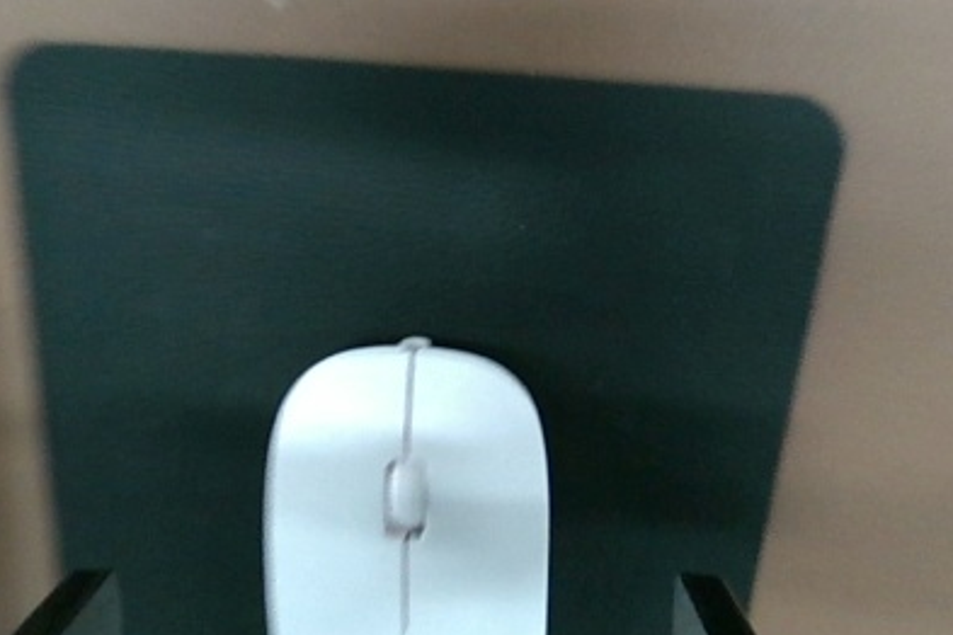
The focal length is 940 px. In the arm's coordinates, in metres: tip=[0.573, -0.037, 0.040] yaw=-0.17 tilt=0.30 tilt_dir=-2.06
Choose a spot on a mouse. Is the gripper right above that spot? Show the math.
Mouse: pixel (406, 490)
Where the gripper would land: (425, 470)
Gap right in the image ≈ -0.004 m
Gap up in the image ≈ -0.004 m
Image right, in the arm's axes = (cos(yaw), sin(yaw)) = (cos(-0.17), sin(-0.17)) = (0.986, -0.169)
Image up, in the arm's axes = (-sin(yaw), cos(yaw)) = (0.169, 0.986)
Move = gap right × image right + gap up × image up = -0.004 × (0.986, -0.169) + (-0.004) × (0.169, 0.986) = (-0.005, -0.003) m
New position = tip + move = (0.573, -0.037) + (-0.005, -0.003) = (0.568, -0.040) m
Distance to move = √((-0.005)² + (-0.003)²) = 0.006 m
Lined up (within 0.02 m)? 0.006 < 0.02, so yes
